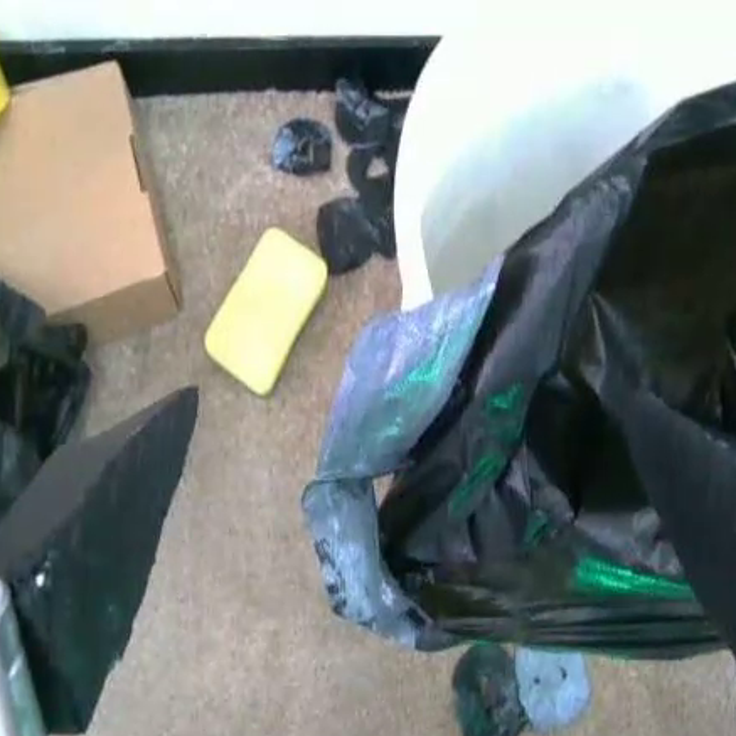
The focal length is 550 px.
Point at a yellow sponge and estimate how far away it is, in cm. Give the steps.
Location: (261, 315)
Opposite edges: (230, 289), (300, 329)
Apparent size = sqrt((300 - 230)^2 + (329 - 289)^2) = 81 px
Real size ≈ 7.0 cm
Depth = focal length * real size / apparent size = 550 * 7.0 / 81 = 47.5 cm
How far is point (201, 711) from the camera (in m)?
0.427
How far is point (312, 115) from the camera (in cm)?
59.5
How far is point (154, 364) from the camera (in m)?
0.508
